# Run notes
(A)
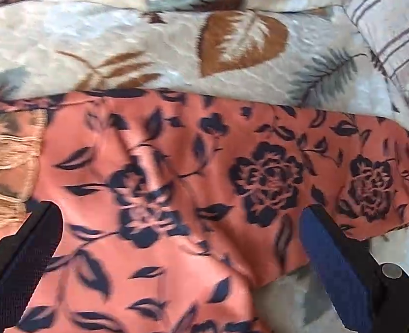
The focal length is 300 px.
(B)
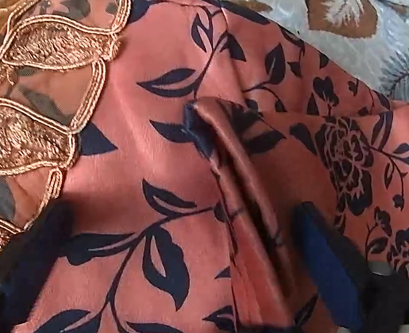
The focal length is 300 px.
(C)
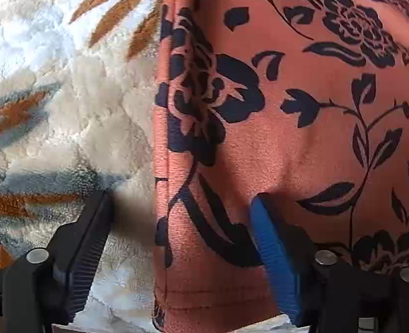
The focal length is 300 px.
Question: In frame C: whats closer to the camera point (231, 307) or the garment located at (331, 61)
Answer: Should be point (231, 307).

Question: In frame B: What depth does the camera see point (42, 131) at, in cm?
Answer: It's about 11 centimeters away.

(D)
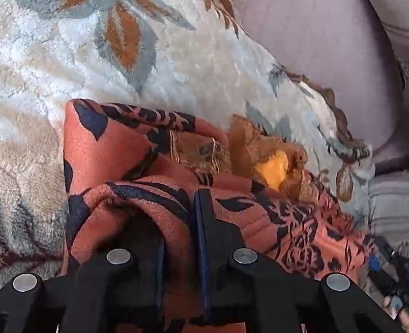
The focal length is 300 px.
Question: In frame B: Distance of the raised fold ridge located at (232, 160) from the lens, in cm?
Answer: Looks like 12 centimeters.

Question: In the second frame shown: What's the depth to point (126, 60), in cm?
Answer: About 13 centimeters from the camera.

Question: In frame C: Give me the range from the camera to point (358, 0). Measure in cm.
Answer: Looks like 19 centimeters.

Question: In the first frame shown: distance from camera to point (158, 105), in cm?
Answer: That's 25 centimeters.

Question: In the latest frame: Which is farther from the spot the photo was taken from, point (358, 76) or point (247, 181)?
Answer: Point (358, 76), I'd say.

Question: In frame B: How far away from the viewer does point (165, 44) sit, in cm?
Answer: Maybe 14 centimeters.

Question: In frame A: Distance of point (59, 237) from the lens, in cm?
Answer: It's about 10 centimeters away.

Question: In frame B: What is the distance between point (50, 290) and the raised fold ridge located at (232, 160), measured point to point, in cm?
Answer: Around 9 centimeters.

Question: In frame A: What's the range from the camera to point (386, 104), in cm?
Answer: Maybe 37 centimeters.

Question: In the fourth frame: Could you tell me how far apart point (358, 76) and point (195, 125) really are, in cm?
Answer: Around 45 centimeters.

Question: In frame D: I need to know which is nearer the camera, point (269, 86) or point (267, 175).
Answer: Point (267, 175), it seems.

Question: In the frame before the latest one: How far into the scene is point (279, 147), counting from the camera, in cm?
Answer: Close to 13 centimeters.

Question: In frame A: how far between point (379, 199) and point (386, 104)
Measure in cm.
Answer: Around 16 centimeters, point to point.

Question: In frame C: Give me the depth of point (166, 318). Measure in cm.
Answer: Looks like 11 centimeters.

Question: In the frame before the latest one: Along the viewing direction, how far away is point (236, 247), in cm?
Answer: Its depth is about 12 centimeters.

